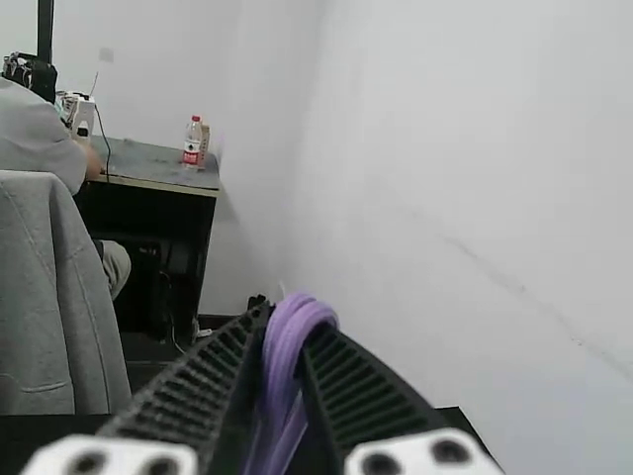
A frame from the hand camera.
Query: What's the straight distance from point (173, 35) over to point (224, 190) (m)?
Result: 0.68
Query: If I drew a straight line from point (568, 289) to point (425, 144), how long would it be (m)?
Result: 0.42
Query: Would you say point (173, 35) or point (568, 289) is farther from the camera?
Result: point (173, 35)
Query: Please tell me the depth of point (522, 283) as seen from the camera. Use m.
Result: 0.60
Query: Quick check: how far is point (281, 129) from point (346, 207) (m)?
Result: 0.76
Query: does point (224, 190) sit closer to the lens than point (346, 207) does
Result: No.
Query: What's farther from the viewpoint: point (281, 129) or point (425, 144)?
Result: point (281, 129)
